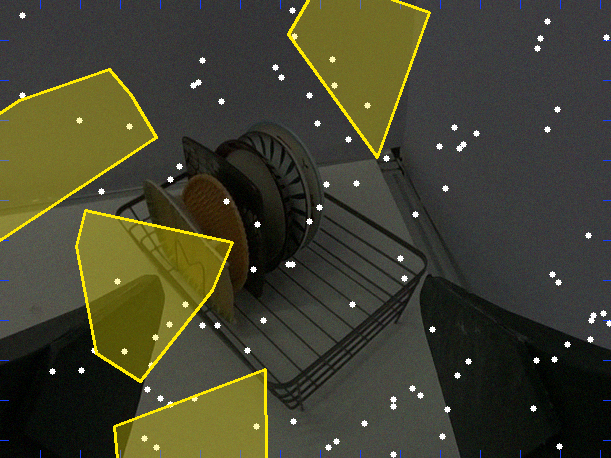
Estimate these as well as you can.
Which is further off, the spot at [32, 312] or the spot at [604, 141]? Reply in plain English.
Ranking the spot at [32, 312] and the spot at [604, 141] by depth, the farther comes out as the spot at [32, 312].
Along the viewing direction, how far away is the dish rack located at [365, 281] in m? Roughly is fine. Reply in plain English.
From the look of it, the dish rack located at [365, 281] is 0.65 m from the camera.
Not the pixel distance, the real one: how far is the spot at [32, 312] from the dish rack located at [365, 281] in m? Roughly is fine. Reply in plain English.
A straight line from the spot at [32, 312] to the dish rack located at [365, 281] would be 0.52 m long.
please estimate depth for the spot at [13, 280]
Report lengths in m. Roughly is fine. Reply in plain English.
The photo places the spot at [13, 280] at a depth of 0.70 m.
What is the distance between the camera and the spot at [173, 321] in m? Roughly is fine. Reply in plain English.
The distance between the lens and the spot at [173, 321] is 0.62 m.
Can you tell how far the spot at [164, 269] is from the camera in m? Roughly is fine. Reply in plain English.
The spot at [164, 269] appears at a camera distance of 0.67 m.
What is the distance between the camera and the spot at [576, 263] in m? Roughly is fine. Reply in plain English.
From the viewpoint of this photo, the spot at [576, 263] is 0.42 m away.
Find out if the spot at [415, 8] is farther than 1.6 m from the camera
Nope.
